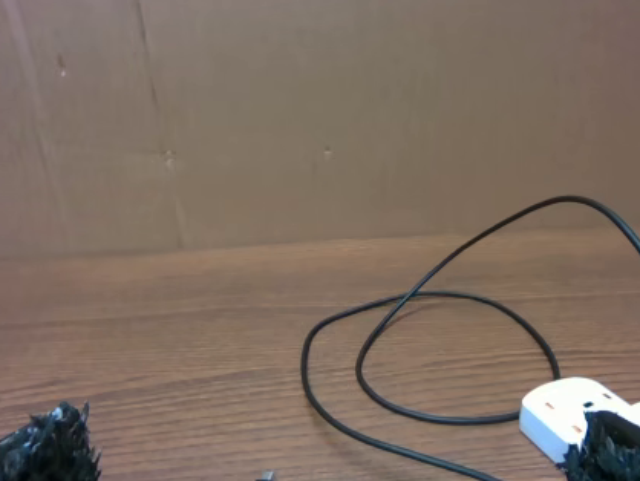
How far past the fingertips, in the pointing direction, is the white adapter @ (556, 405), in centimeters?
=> 18.3cm
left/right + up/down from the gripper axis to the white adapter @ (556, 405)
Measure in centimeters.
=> 13.9cm right; 15.5cm down
